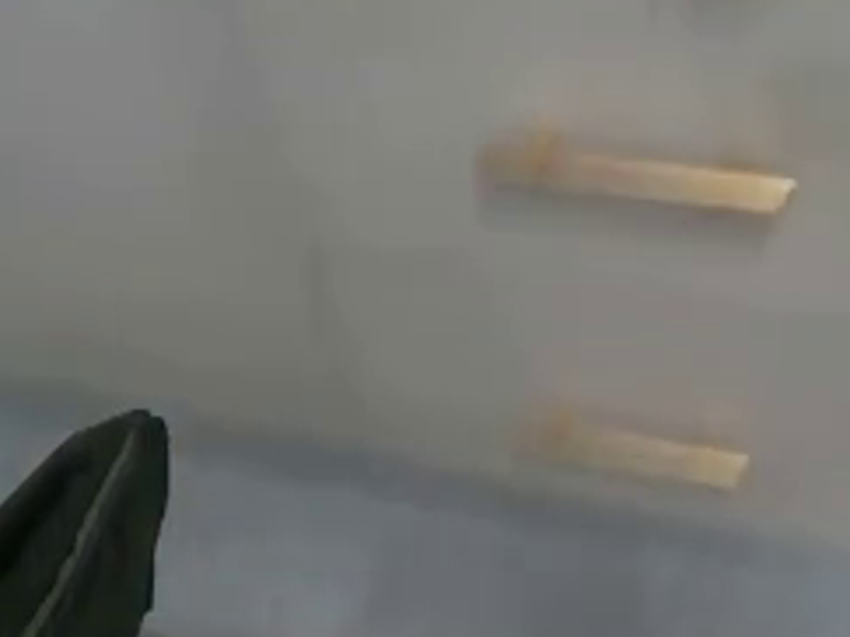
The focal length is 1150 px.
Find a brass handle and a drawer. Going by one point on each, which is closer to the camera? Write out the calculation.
Brass handle: pixel (536, 162), depth ≈ 57.5 cm
Drawer: pixel (491, 348), depth ≈ 71.3 cm
Comparison: 57.5 < 71.3
Answer: brass handle
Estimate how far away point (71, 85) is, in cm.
60.6
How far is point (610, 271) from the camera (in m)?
0.631
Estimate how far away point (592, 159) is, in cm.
56.6
